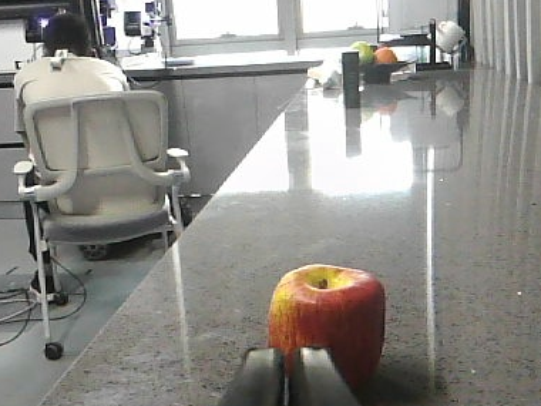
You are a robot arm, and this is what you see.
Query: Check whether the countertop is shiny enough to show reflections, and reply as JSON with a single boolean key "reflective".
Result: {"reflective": true}
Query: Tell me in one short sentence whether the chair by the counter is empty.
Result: No, someone is sitting in it.
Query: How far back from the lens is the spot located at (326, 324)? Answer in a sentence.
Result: Measured from the camera, the spot located at (326, 324) is 0.37 meters away.
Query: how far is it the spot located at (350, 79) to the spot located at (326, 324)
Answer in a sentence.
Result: The distance separating the spot located at (350, 79) and the spot located at (326, 324) is roughly 1.42 meters.
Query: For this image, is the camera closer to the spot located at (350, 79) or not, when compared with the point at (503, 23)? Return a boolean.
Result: true
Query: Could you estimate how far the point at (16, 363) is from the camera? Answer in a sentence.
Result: The estimated depth of the point at (16, 363) from the camera is 2.40 meters.
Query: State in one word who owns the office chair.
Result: Unknown
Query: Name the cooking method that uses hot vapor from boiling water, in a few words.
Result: Steaming
